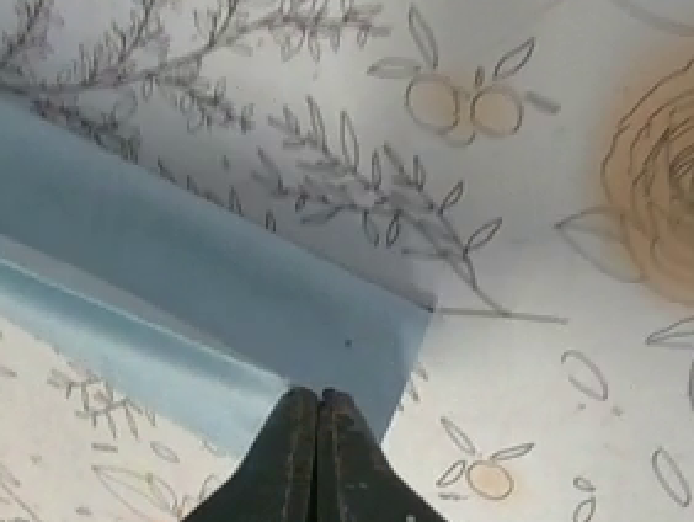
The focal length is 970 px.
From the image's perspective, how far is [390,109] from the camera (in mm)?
161

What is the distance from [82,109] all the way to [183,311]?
0.044 m

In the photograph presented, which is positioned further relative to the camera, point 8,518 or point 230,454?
point 8,518

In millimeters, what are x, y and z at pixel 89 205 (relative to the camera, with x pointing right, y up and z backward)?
(-50, 11, -186)

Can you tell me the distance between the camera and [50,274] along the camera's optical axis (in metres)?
0.187

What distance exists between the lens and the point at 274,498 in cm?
9.7

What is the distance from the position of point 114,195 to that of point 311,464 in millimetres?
93

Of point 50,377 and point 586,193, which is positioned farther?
point 50,377

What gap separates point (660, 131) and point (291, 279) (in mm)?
71

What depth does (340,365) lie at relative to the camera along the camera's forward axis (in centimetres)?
18.1

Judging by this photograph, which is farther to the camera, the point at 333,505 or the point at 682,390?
the point at 682,390

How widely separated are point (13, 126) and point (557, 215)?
0.350 ft

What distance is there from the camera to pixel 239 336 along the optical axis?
184 millimetres

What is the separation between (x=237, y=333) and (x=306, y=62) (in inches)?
2.11

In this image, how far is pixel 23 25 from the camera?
7.25 inches

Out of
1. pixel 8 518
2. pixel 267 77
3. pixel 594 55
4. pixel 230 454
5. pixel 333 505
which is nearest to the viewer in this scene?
pixel 333 505

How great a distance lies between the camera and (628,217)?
0.153m

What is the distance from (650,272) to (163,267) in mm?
90

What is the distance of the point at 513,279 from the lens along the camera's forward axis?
166 mm

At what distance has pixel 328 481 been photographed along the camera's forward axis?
0.103 metres

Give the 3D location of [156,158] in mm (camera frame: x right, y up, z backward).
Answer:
(-37, 20, -186)

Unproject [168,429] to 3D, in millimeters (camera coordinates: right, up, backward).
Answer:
(-42, -39, -222)

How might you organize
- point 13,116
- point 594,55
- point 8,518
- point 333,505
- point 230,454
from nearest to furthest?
point 333,505 → point 594,55 → point 13,116 → point 230,454 → point 8,518
